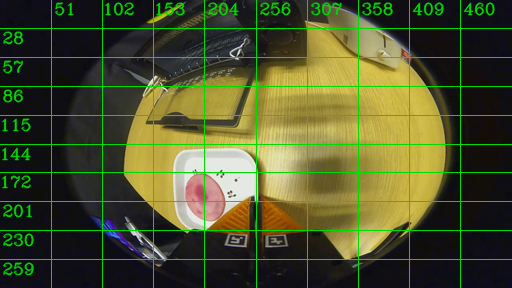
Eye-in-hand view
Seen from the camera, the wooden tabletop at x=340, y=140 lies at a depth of 0.135 metres.
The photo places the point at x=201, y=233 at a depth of 0.063 metres.
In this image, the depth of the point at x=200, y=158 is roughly 0.191 metres.
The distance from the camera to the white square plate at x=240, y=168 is 0.169 metres.
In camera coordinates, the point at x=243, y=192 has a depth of 0.162 metres.
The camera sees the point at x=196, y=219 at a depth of 0.175 metres.
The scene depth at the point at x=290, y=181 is 0.151 metres.
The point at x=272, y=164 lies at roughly 0.161 metres from the camera.
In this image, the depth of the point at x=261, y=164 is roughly 0.166 metres.
